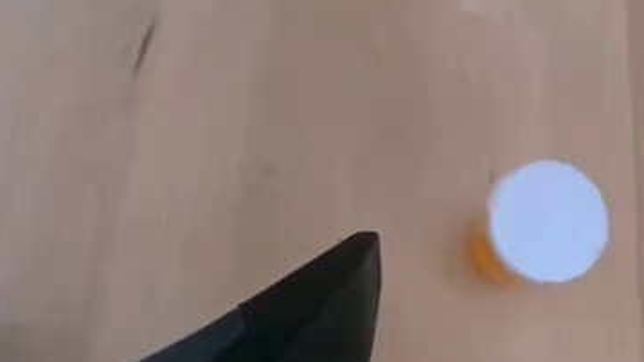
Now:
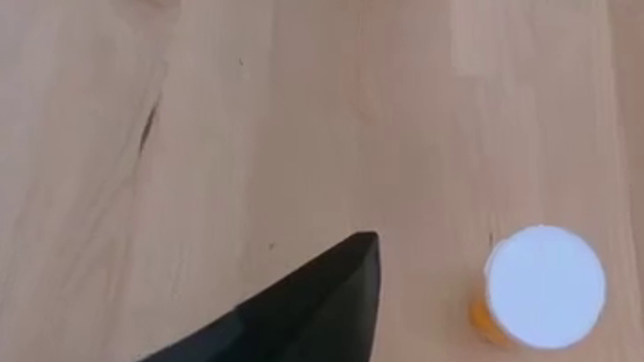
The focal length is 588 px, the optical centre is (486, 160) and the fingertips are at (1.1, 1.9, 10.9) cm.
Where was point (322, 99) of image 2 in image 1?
[325, 29]
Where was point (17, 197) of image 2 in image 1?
[10, 109]
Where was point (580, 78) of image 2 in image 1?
[590, 21]
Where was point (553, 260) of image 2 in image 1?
[557, 195]
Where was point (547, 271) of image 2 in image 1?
[551, 205]
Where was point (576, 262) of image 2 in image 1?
[580, 198]
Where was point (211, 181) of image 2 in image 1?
[208, 103]
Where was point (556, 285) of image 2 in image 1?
[561, 219]
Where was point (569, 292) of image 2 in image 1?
[575, 227]
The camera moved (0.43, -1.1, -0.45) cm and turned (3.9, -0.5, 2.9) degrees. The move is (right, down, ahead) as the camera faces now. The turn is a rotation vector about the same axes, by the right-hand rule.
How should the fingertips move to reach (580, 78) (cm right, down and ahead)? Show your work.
In image 1: (590, 21)
Lens distortion: small
Without the rotation = (590, 21) rotated by (-3.9, 0.5, -2.9) degrees = (588, 57)
Shift in y = 57 − 78 = -21 px
Pixels from centre = 57 − 160 = -103 px
Depth = (focal length × move down − pixels from centre × move ahead) ÷ shift = (588 × (-1.1) − (-103) × (-0.45)) ÷ (-21) = (-646.8 − 46.35) ÷ (-21) = -693.15 ÷ (-21) = 33.0 cm
Right of the camera = (x − centre x) × depth ÷ focal length = (580 − 486) × 33.0 ÷ 588 = 5.3 cm
Down from the camera = (y − centre y) × depth ÷ focal length = (78 − 160) × 33.0 ÷ 588 = -4.6 cm
Offset = (right, down, depth) − fingertips = (5.3, -4.6, 33.0) − (1.1, 1.9, 10.9) = (4.2, -6.5, 22.1) cm
Is that point where the fingertips would close? no
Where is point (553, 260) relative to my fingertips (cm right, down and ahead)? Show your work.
In image 1: (557, 195)
Lens distortion: small
Without the rotation = (557, 195) rotated by (-3.9, 0.5, -2.9) degrees = (565, 232)
Shift in y = 232 − 260 = -28 px
Pixels from centre = 232 − 160 = 72 px
Depth = (focal length × move down − pixels from centre × move ahead) ÷ shift = (588 × (-1.1) − 72 × (-0.45)) ÷ (-28) = (-646.8 − (-32.4)) ÷ (-28) = -614.4 ÷ (-28) = 21.9 cm
Right of the camera = (x − centre x) × depth ÷ focal length = (553 − 486) × 21.9 ÷ 588 = 2.5 cm
Down from the camera = (y − centre y) × depth ÷ focal length = (260 − 160) × 21.9 ÷ 588 = 3.7 cm
Offset = (right, down, depth) − fingertips = (2.5, 3.7, 21.9) − (1.1, 1.9, 10.9) = (1.4, 1.8, 11.0) cm
Is that point where the fingertips would close? no
